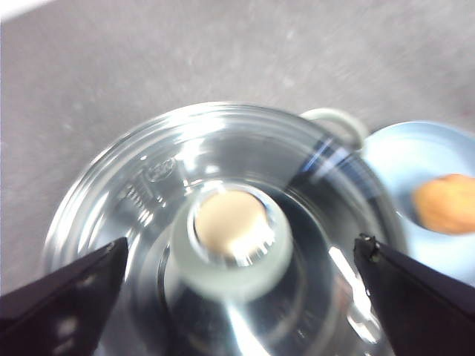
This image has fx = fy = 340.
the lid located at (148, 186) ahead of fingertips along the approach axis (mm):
145
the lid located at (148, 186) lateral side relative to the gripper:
left
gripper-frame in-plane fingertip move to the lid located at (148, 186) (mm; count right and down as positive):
[-78, 33]
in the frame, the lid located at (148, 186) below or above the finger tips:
above
